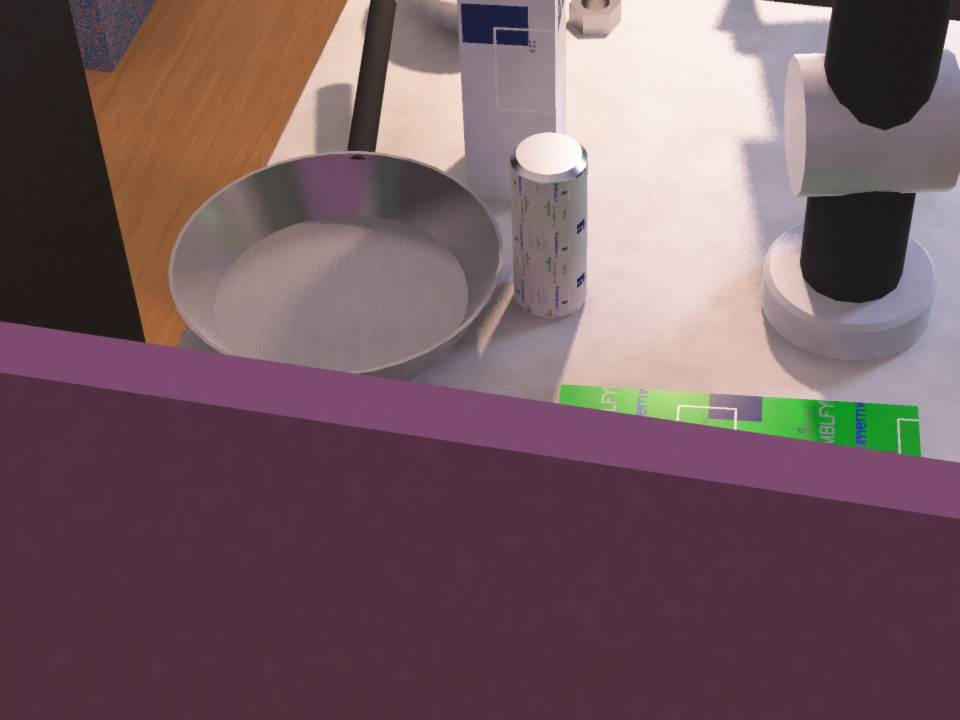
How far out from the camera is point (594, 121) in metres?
1.523

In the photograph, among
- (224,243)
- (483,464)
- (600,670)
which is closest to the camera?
(483,464)

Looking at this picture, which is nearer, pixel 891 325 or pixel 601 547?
pixel 601 547

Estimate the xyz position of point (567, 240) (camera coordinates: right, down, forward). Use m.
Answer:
(0.061, -0.083, 1.309)

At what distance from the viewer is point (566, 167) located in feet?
4.178

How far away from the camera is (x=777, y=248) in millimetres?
1356

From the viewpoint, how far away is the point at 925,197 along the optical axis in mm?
1443

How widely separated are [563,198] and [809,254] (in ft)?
0.587

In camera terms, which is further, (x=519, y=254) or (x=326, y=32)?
(x=326, y=32)

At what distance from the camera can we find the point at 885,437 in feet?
4.086

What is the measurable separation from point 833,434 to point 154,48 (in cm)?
203.5

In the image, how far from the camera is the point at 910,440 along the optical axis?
124.3 centimetres

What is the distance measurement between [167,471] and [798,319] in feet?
2.674

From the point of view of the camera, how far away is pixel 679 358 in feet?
4.366

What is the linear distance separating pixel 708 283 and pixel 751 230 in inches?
2.69

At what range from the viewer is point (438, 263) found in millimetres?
1404

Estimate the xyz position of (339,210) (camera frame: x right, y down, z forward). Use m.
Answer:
(-0.107, -0.114, 1.445)
